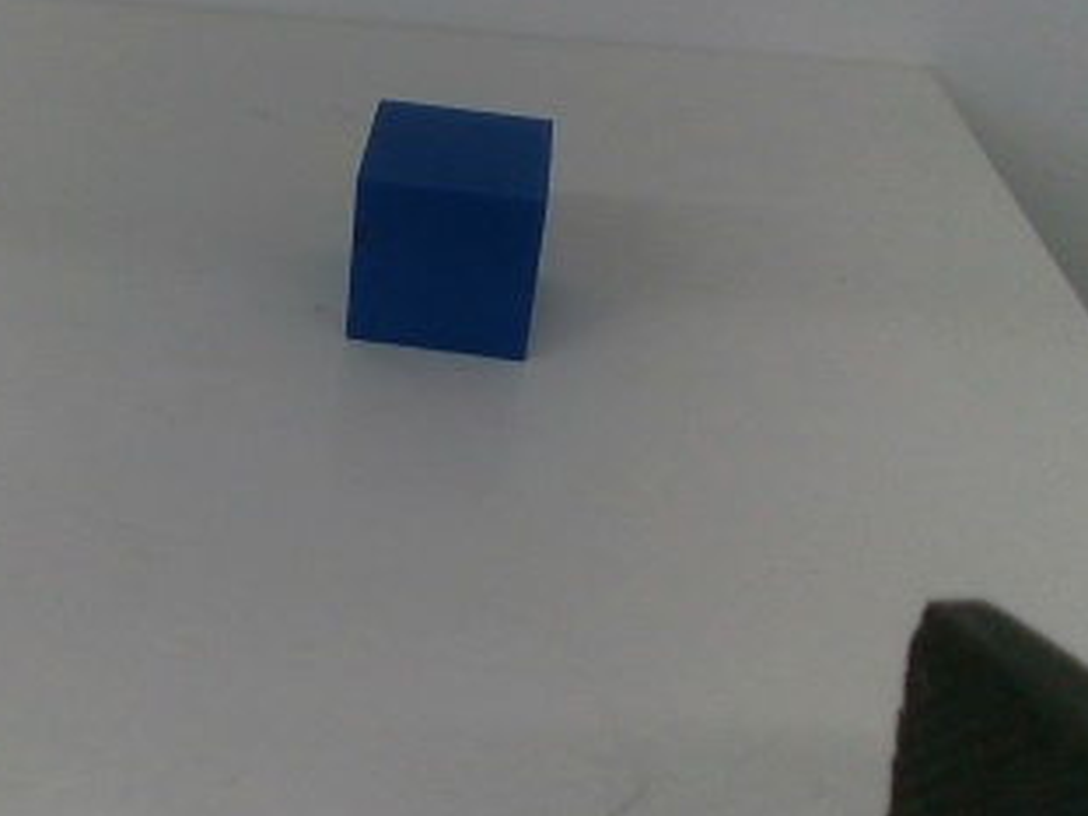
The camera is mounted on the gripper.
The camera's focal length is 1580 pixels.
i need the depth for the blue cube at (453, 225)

Somewhere near 42.1 cm.

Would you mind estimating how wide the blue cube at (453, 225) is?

I'd estimate 4.9 cm.

